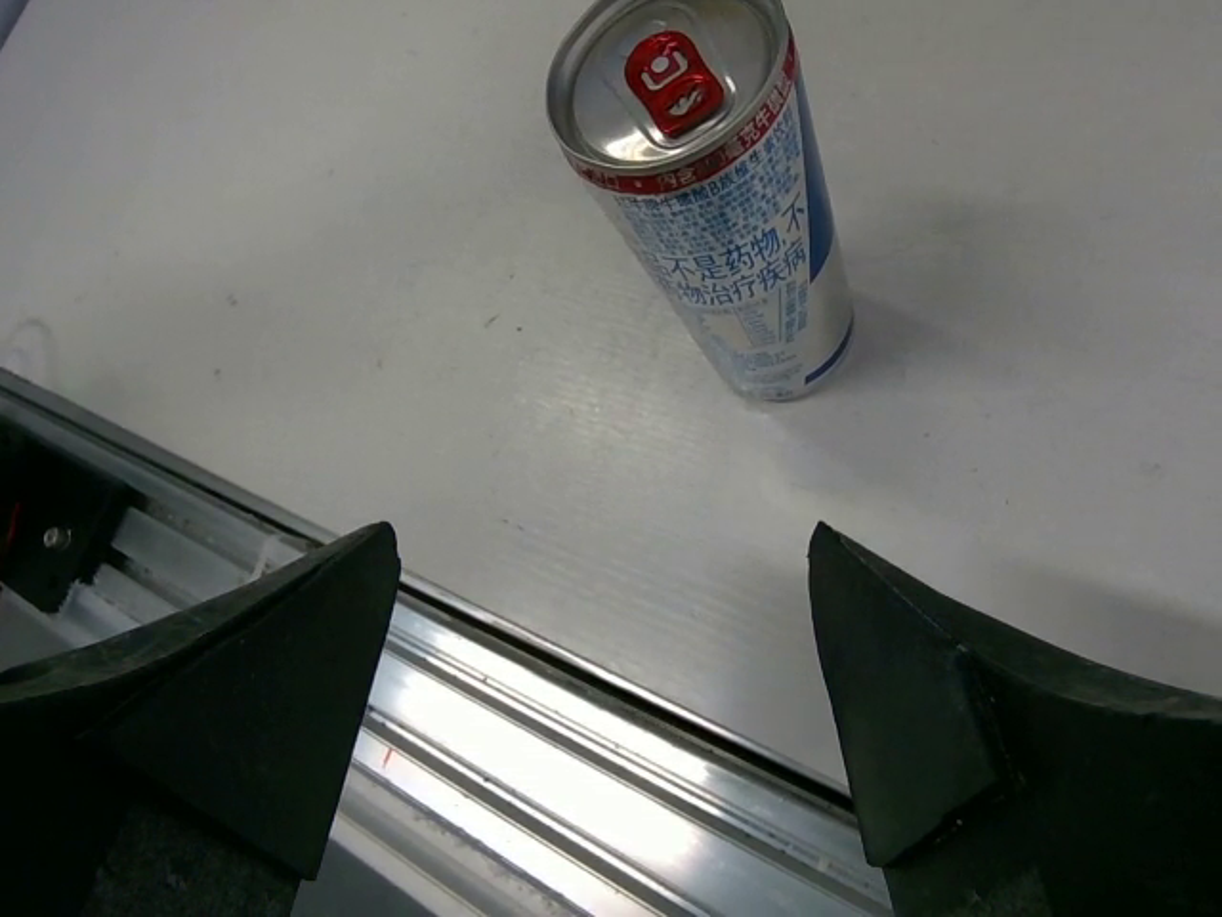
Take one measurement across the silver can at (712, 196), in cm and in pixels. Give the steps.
Physical size ≈ 5.2 cm
Edges: (610, 219), (821, 173)
Size in pixels = √((821 - 610)² + (219 - 173)²) = 216 px
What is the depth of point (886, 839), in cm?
10.2
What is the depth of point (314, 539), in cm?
32.2
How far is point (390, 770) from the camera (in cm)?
27.7
